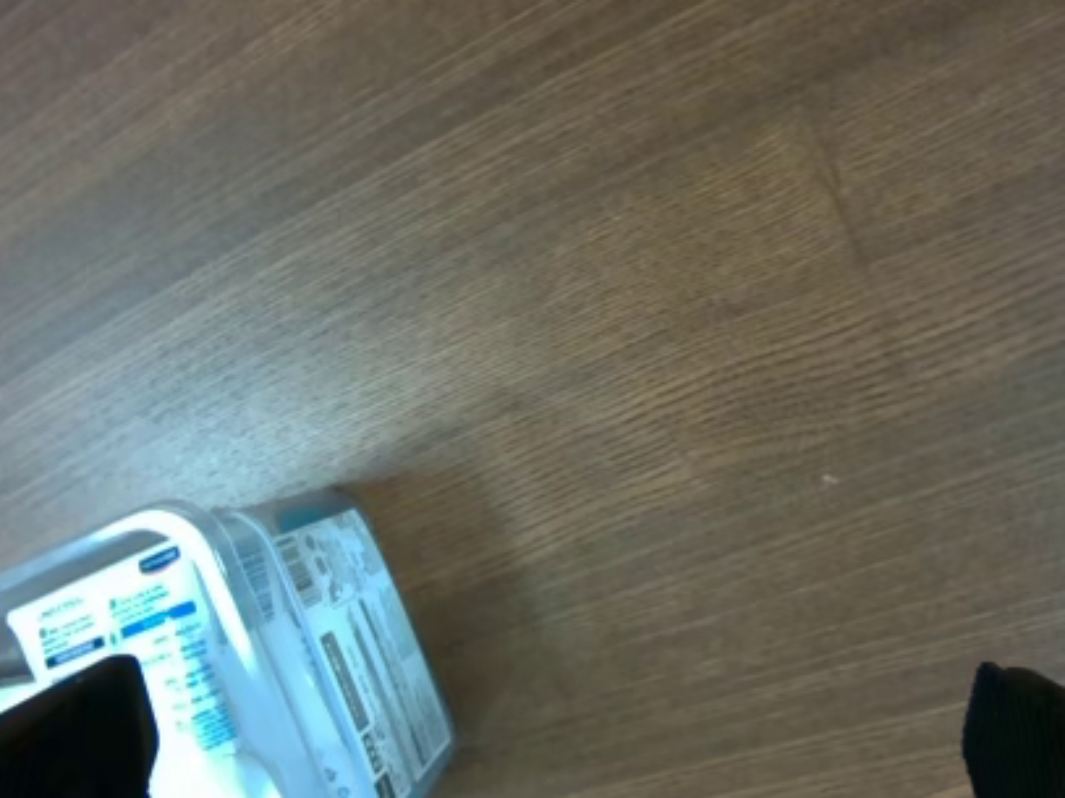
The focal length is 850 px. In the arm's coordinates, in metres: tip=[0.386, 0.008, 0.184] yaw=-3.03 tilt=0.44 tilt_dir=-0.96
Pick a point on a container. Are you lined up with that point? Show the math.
Container: pixel (242, 597)
Where the gripper would land: (712, 471)
Error right in the picture ≈ -0.124 m
Error up in the picture ≈ -0.029 m
Picture right, in the arm's axes = (cos(yaw), sin(yaw)) = (cos(-3.03), sin(-3.03)) = (-0.994, -0.111)
Picture up, in the arm's axes = (-sin(yaw), cos(yaw)) = (0.111, -0.994)
Move = error right × picture right + error up × picture up = -0.124 × (-0.994, -0.111) + (-0.029) × (0.111, -0.994) = (0.120, 0.043) m
Target = tip + move = (0.386, 0.008) + (0.120, 0.043) = (0.506, 0.051) m
Distance to move = √(0.120² + 0.043²) = 0.127 m
Lined up (within 0.02 m)? 0.127 ≥ 0.02, so no
